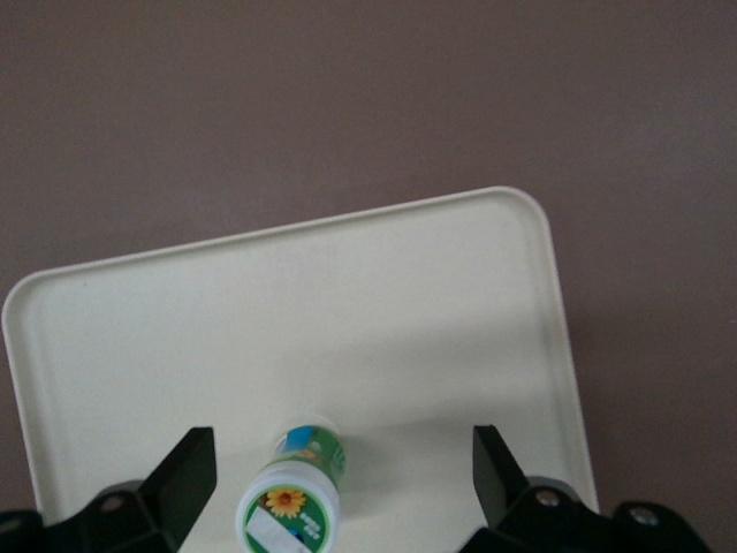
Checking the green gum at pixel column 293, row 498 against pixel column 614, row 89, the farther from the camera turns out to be pixel column 614, row 89.
